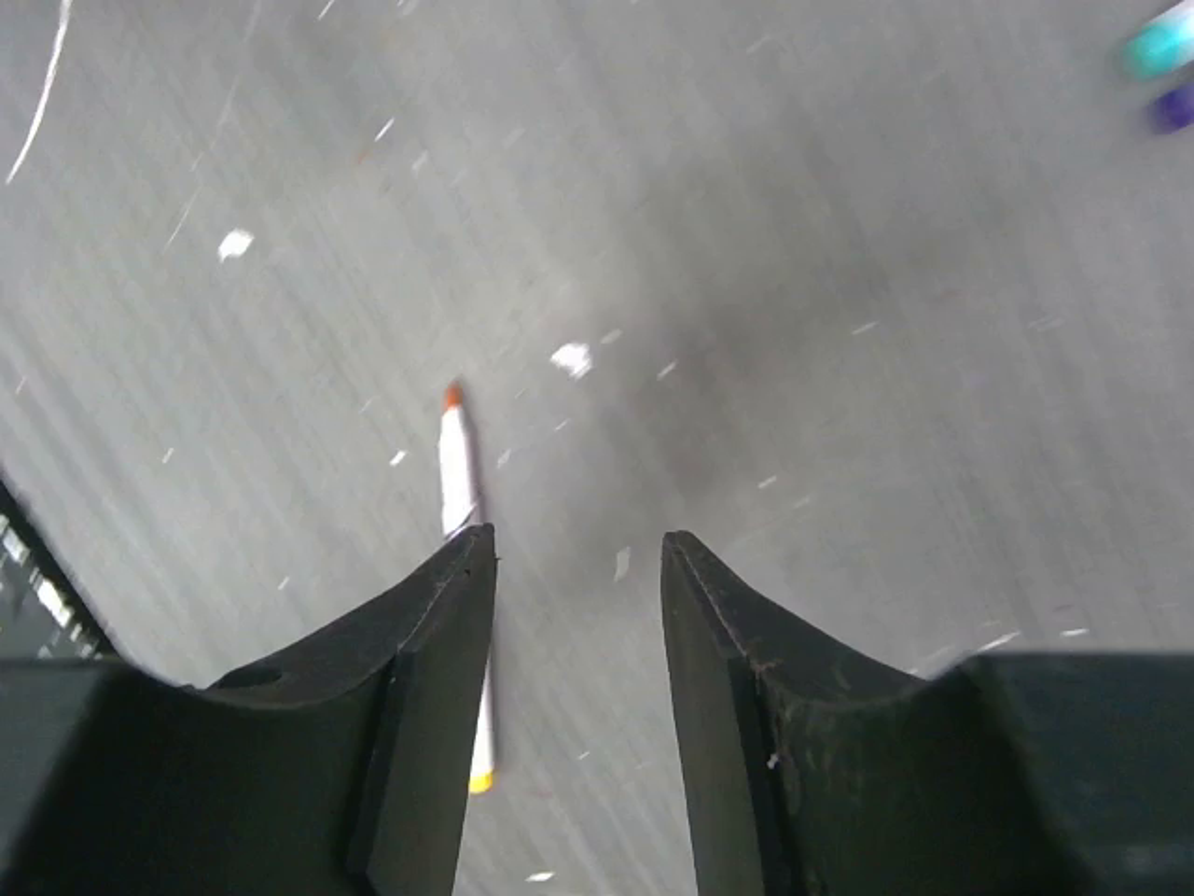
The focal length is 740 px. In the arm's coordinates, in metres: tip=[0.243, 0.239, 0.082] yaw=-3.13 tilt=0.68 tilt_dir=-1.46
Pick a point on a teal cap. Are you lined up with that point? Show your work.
Teal cap: pixel (1159, 51)
Where the gripper would land if lowered straight down: (601, 467)
Offset right in the image ~ 0.138 m
Offset up in the image ~ 0.108 m
Image right, in the arm's axes = (cos(yaw), sin(yaw)) = (cos(-3.13), sin(-3.13)) = (-1.000, -0.012)
Image up, in the arm's axes = (-sin(yaw), cos(yaw)) = (0.012, -1.000)
Move = offset right * image right + offset up * image up = 0.138 * (-1.000, -0.012) + 0.108 * (0.012, -1.000) = (-0.137, -0.110) m
Goal = tip + move = (0.243, 0.239) + (-0.137, -0.110) = (0.106, 0.129) m
Distance to move = sqrt((-0.137)**2 + (-0.110)**2) = 0.176 m
Lined up (within 0.02 m)? 0.176 >= 0.02, so no
